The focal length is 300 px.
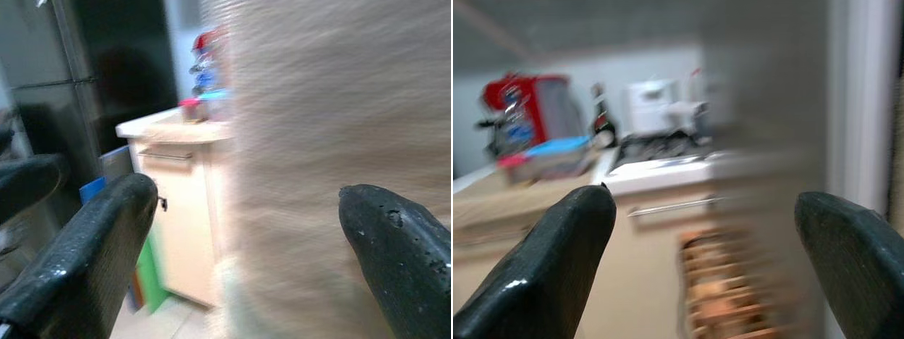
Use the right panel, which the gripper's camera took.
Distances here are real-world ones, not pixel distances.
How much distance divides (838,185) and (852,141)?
0.04 metres

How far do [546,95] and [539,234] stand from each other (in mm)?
942

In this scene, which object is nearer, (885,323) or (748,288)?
(885,323)

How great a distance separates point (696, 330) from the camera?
20.42 inches

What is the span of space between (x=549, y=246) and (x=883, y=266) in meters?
0.07

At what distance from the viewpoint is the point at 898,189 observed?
0.21 m

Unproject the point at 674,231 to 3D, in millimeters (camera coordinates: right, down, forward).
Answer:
(-11, 158, 751)

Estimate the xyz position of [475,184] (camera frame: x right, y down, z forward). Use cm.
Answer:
(-54.0, 4.0, 78.6)

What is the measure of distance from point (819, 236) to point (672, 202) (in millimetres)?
656

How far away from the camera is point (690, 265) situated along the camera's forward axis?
0.65m

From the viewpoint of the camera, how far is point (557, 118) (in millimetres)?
941

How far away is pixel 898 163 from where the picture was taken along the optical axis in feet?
0.69

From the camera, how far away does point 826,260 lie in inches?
3.24

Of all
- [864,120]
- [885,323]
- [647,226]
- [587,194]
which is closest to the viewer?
[885,323]

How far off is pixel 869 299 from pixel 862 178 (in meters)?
0.18

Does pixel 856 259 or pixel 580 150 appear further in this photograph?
pixel 580 150

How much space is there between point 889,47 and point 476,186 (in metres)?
0.88

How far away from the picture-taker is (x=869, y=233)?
67 millimetres

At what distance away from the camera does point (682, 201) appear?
0.74 m

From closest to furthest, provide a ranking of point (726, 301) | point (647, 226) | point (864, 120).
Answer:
point (864, 120) → point (726, 301) → point (647, 226)

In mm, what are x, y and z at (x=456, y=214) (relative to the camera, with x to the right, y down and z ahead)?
(-481, 98, 641)

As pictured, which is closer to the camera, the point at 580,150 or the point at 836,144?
the point at 836,144

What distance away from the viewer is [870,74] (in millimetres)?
198
